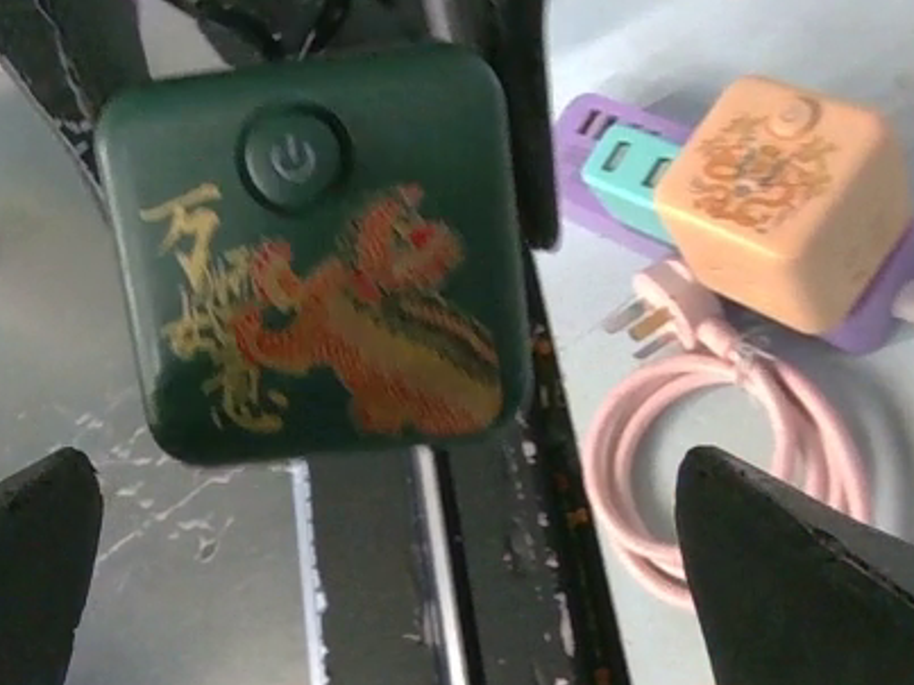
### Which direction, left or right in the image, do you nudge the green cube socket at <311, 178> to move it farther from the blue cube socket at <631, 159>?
Left.

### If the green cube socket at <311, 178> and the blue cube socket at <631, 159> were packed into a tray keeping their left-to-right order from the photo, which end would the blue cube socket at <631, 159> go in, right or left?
Right.

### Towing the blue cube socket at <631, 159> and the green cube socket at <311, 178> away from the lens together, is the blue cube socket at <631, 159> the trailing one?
No.

